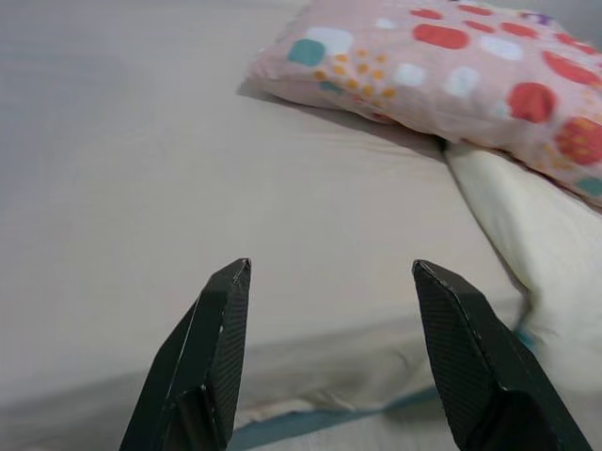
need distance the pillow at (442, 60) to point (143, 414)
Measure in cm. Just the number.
56.0
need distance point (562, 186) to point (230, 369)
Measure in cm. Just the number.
59.5
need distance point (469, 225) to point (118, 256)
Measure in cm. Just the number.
43.0
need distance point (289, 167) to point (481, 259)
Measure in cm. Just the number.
27.2
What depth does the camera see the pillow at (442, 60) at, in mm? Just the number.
514
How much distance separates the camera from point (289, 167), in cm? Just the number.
51.8
